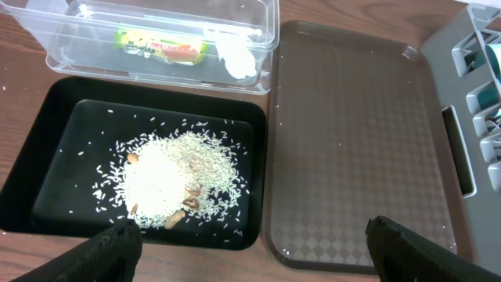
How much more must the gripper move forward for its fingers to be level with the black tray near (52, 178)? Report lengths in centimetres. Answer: 18.0
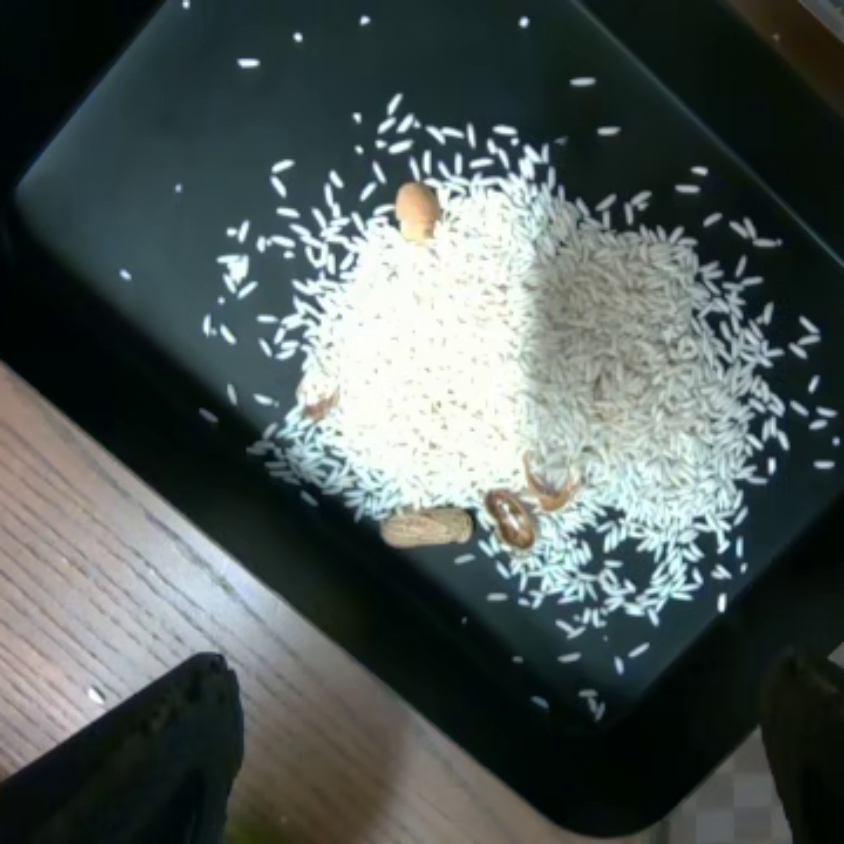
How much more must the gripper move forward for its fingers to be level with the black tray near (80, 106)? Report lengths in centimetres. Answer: 16.7
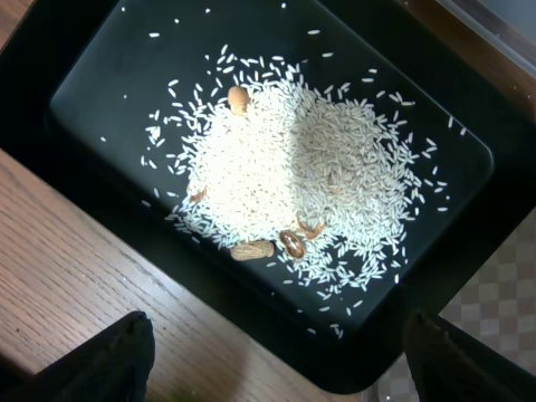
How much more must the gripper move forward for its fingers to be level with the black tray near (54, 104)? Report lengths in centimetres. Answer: 15.9
